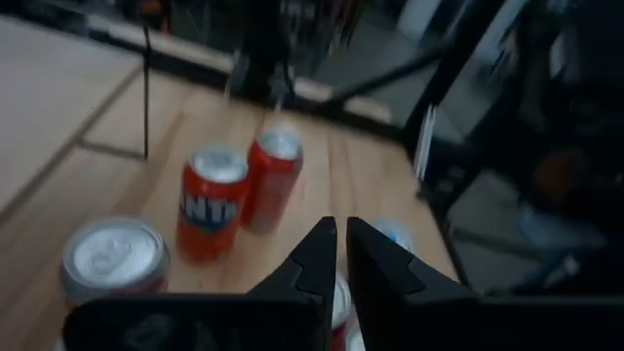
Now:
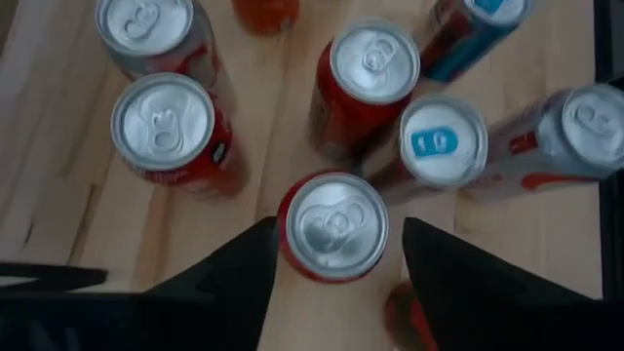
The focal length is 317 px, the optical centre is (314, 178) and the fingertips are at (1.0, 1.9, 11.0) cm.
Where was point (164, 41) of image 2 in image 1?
[126, 276]
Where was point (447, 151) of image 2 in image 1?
out of view
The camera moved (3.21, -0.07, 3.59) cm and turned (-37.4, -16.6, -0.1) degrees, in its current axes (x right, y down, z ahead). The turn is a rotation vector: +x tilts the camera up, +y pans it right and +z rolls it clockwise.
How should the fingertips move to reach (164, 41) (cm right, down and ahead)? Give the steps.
Match in image 1: (126, 276)
Lens distortion: small
Without the rotation = (126, 276) rotated by (37.4, 16.6, 0.1) degrees = (234, 60)
Disparity in x = 234 - 164 = 70 px
Pixels from centre = 234 - 314 = -80 px
Depth = (focal length * move right - pixels from centre * move ahead) / disparity = (317 * 3.21 - (-80) * 3.59) / 70 = (1017.57 - (-287.2)) / 70 = 1304.77 / 70 = 18.6 cm
Right of the camera ≈ -9.0 cm
Down from the camera ≈ -8.2 cm
Offset = (right, down, depth) - fingertips = (-9.0, -8.2, 18.6) - (1.0, 1.9, 11.0) = (-10.0, -10.1, 7.6) cm
Between the fingers? no
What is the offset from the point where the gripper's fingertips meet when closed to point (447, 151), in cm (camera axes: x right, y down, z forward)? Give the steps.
Match in image 1: out of view, so can't triangulate
Depth ≈ 16.8 cm
Right of the camera = (x - centre x) * depth / focal length = (447 - 314) * 16.8 / 317 = 7.0 cm
Down from the camera = (y - centre y) * depth / focal length = (151 - 178) * 16.8 / 317 = -1.4 cm
Offset = (right, down, depth) - fingertips = (7.0, -1.4, 16.8) - (1.0, 1.9, 11.0) = (6.0, -3.3, 5.8) cm
Between the fingers? no
